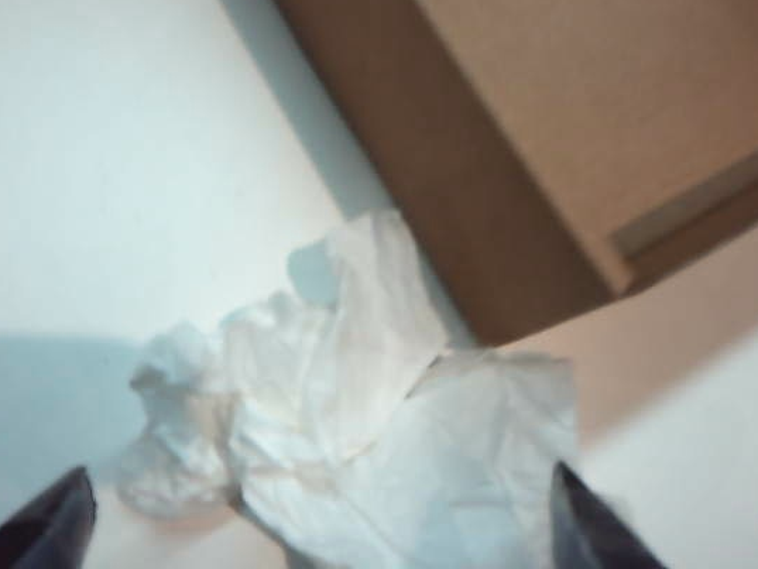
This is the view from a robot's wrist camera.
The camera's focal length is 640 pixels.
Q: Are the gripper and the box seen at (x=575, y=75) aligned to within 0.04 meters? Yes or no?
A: no
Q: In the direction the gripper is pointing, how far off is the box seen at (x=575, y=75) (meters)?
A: 0.119 meters
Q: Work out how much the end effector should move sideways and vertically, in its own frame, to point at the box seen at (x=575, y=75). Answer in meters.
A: 0.064 meters right and 0.029 meters up
